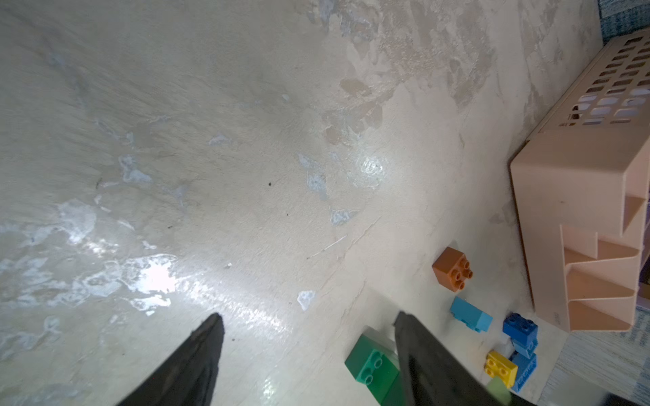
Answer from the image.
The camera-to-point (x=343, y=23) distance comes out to 158 mm.
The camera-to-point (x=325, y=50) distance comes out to 156 mm.
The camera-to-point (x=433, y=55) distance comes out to 200 mm.
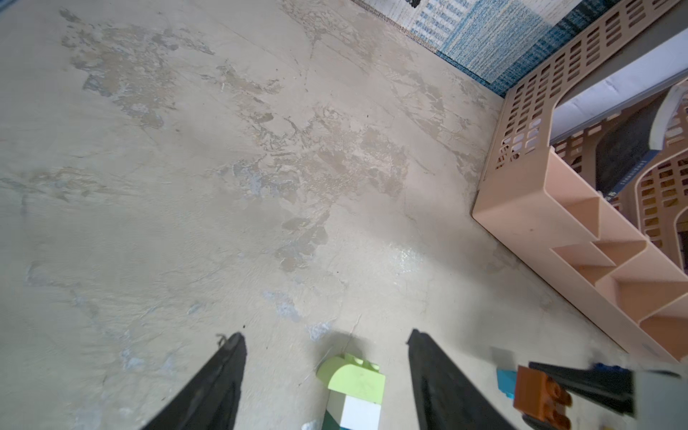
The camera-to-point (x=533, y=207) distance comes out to 259 mm.
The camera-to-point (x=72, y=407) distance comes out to 151 mm.
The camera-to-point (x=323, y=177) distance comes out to 265 mm.
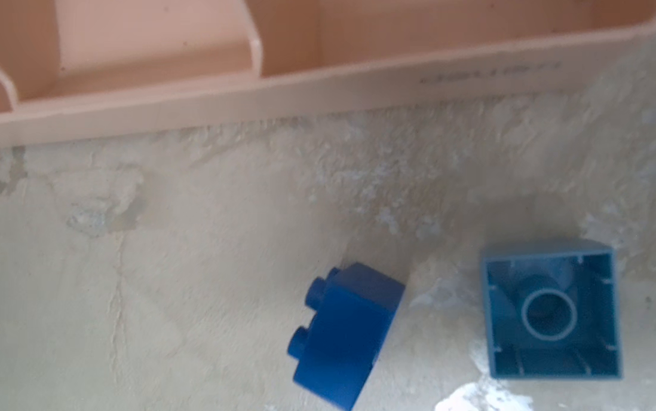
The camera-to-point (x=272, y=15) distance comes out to 101 mm.
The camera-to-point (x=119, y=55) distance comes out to 129 mm.
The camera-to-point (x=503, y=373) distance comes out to 108 mm.
